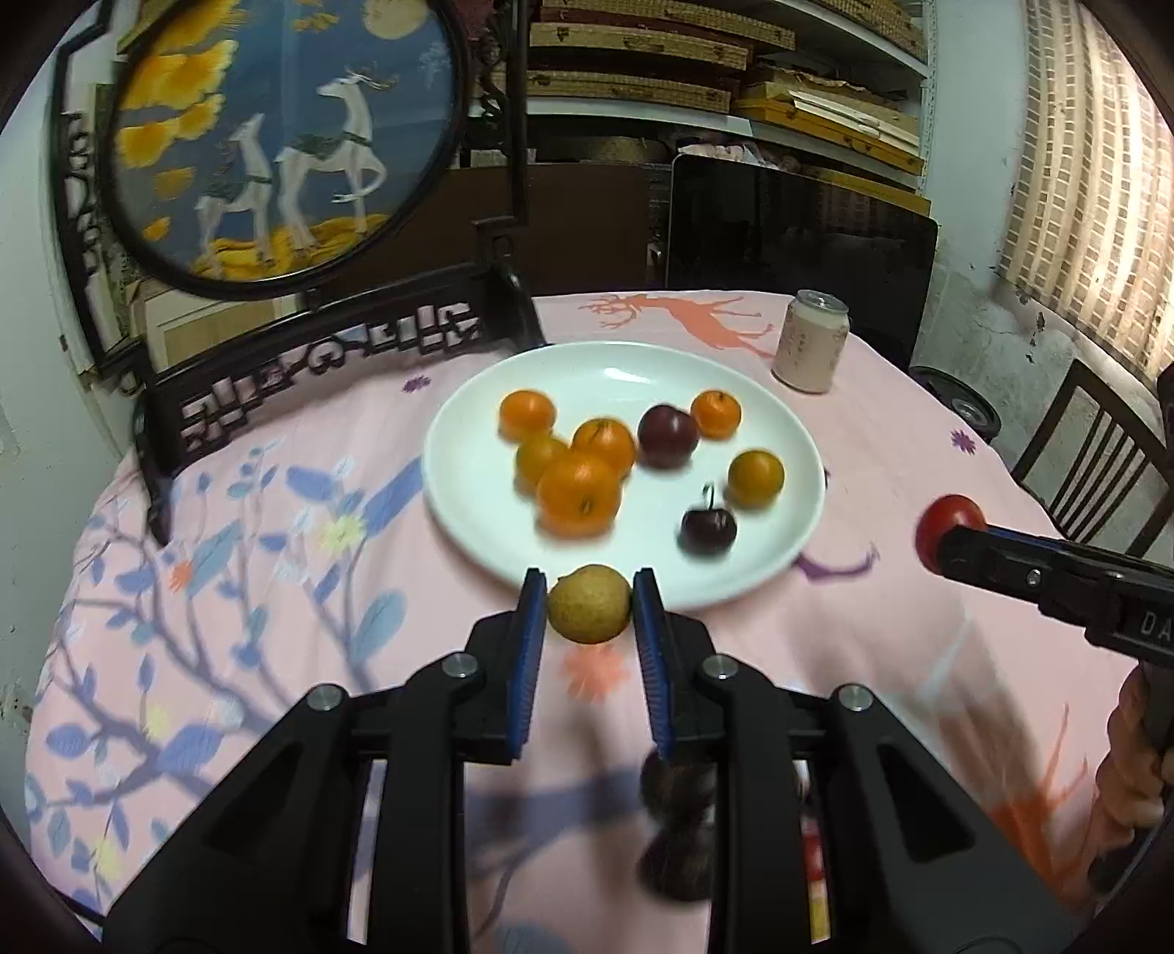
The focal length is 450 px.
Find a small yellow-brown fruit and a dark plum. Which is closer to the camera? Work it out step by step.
Small yellow-brown fruit: pixel (589, 604), depth ≈ 12.3 cm
Dark plum: pixel (666, 435), depth ≈ 28.4 cm
Depths: 12.3 < 28.4
Closer to the camera: small yellow-brown fruit
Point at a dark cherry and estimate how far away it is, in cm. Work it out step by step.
Pixel: (706, 530)
Edges: (691, 552), (724, 507)
Apparent size = √((724 - 691)² + (552 - 507)²) = 56 px
Real size ≈ 3.0 cm
Depth = focal length × real size / apparent size = 450 × 3.0 / 56 = 24.1 cm
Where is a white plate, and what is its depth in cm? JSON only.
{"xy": [588, 368], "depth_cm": 37.5}
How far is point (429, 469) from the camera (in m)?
0.252
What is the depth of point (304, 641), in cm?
19.3
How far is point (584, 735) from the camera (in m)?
0.174
